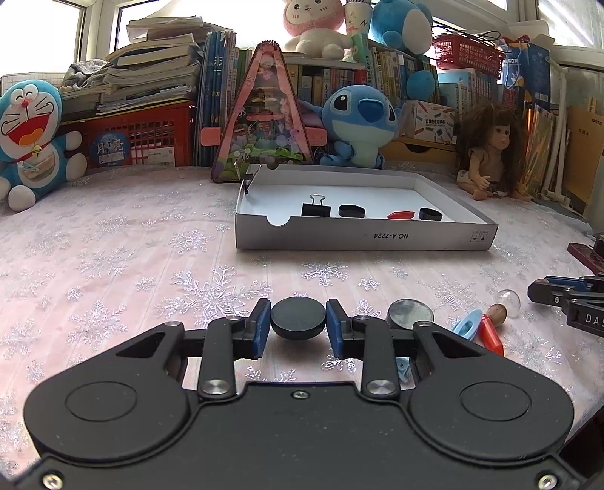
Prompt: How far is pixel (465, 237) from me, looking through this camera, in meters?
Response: 0.280 m

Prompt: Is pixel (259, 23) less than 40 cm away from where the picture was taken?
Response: no

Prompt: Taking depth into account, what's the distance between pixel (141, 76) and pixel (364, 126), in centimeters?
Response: 44.2 cm

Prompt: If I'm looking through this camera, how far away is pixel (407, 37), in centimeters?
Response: 53.0 cm

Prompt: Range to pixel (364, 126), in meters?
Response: 0.460 m

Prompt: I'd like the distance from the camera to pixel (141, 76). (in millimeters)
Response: 422 mm

